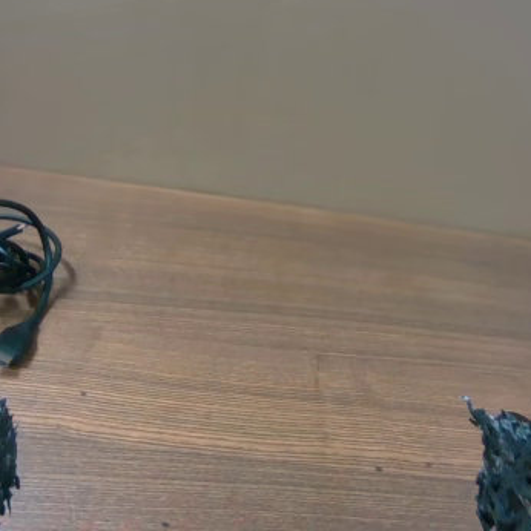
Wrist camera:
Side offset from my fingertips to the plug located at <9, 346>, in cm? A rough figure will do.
left by 16
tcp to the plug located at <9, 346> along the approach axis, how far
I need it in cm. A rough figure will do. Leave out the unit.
20
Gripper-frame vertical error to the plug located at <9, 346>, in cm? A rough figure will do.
down by 13
